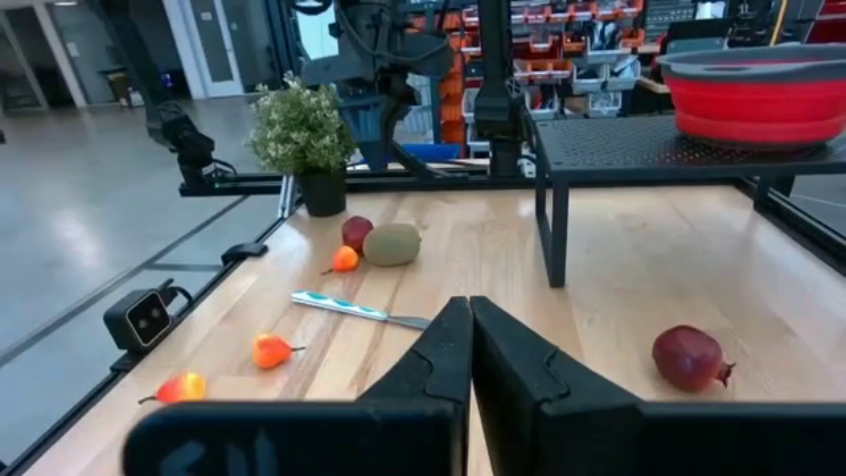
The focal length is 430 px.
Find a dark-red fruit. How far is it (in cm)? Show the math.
Location: (685, 349)
Opposite edges: (680, 387), (704, 332)
Size in pixels = √((704 - 680)² + (387 - 332)²) = 60 px
Physical size ≈ 4.6 cm
Depth = focal length · physical size / size in pixels = 430 · 4.6 / 60 = 33.0 cm
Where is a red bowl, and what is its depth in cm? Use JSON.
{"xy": [759, 97], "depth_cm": 36.7}
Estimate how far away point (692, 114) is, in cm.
42.9
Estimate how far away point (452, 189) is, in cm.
77.3
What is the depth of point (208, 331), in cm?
45.1
